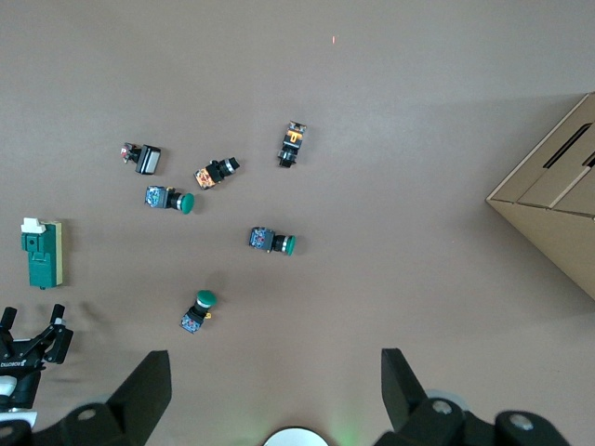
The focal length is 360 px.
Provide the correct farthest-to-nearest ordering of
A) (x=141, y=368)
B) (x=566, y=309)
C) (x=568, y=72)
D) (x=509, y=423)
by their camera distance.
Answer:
(x=566, y=309) > (x=568, y=72) > (x=141, y=368) > (x=509, y=423)

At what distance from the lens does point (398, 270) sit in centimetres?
66.7

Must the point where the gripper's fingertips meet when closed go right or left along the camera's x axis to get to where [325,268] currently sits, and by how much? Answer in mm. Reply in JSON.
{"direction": "right", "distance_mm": 60}

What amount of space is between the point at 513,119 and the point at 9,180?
921 millimetres

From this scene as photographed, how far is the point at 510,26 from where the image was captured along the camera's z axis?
59.6 cm

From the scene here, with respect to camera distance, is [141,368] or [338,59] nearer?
[141,368]

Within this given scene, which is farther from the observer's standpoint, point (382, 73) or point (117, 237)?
point (117, 237)

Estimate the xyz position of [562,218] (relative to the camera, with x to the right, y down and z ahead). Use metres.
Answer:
(0.333, -0.007, 0.450)

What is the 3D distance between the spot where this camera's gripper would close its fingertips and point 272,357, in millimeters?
576

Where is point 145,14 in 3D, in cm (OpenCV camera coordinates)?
(-26.6, -36.3, 61.5)

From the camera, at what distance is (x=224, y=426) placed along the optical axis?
0.73m

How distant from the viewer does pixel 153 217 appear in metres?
0.67

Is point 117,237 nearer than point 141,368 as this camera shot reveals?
No

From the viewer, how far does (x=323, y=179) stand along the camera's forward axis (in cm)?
64.6

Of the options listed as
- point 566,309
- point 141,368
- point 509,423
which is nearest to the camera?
point 509,423

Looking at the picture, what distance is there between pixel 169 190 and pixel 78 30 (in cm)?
32.1

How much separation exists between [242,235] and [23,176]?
1.390ft

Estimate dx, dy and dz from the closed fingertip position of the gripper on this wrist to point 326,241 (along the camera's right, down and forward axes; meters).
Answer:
(0.061, -0.029, 0.499)

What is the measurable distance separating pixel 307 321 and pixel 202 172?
33.7 cm

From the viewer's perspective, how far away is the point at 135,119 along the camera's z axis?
2.106ft

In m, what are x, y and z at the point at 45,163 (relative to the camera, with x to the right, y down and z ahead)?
(-0.471, -0.114, 0.660)

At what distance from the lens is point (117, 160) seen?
0.65m

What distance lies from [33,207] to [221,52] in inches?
18.05

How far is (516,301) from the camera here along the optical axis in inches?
26.28

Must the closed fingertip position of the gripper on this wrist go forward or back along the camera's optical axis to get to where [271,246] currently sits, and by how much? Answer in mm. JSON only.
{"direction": "forward", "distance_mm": 476}

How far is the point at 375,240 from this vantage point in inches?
25.97

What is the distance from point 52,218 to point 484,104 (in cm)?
81.4
